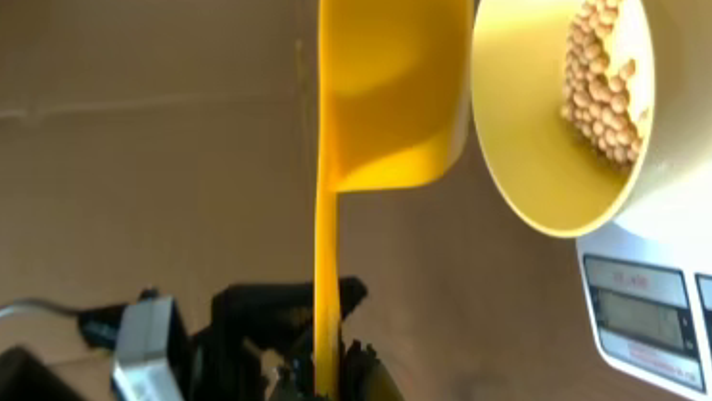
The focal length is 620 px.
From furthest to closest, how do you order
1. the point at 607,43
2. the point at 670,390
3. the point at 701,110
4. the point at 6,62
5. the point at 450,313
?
the point at 6,62 > the point at 450,313 > the point at 670,390 > the point at 607,43 > the point at 701,110

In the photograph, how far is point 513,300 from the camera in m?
0.459

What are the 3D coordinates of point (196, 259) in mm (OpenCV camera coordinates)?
(-254, 95, 981)

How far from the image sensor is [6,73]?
89.8 cm

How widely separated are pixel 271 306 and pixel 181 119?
68.4cm

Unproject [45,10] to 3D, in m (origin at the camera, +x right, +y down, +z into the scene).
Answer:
(-0.476, -0.291, 0.913)

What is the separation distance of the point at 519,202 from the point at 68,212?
82.5 centimetres

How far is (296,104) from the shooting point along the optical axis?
102.6 cm

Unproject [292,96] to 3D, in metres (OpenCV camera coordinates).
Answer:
(-0.106, -0.172, 1.025)

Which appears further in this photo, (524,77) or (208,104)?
(208,104)

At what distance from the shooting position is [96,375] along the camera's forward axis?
921 mm

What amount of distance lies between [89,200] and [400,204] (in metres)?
0.534

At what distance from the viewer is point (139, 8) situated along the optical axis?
954 mm

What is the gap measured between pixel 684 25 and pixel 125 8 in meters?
0.915

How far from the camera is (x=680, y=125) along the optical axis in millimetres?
201

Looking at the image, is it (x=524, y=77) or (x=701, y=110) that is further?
(x=524, y=77)

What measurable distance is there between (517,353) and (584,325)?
90 mm

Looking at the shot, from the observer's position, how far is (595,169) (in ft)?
0.915

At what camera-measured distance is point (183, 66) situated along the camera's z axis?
0.973 metres

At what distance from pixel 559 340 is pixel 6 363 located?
327 millimetres

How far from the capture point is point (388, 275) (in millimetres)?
719

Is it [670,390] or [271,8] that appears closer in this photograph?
[670,390]

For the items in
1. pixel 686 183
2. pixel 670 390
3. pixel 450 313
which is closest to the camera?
pixel 686 183
